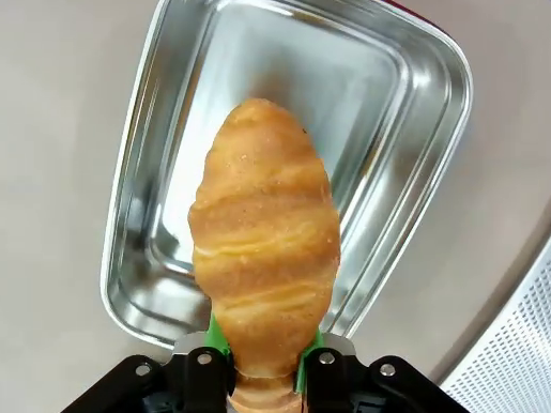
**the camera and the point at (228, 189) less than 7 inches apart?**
yes

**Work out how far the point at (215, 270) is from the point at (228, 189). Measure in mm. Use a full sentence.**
The distance separating the point at (215, 270) and the point at (228, 189) is roughly 24 millimetres.

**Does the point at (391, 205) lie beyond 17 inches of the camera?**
no

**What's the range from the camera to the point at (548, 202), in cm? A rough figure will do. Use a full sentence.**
The point at (548, 202) is at a depth of 22 centimetres.

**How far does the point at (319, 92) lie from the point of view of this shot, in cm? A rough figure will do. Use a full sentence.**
The point at (319, 92) has a depth from the camera of 19 centimetres.

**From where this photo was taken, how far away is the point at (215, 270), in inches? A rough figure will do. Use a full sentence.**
From where the picture was taken, the point at (215, 270) is about 4 inches away.

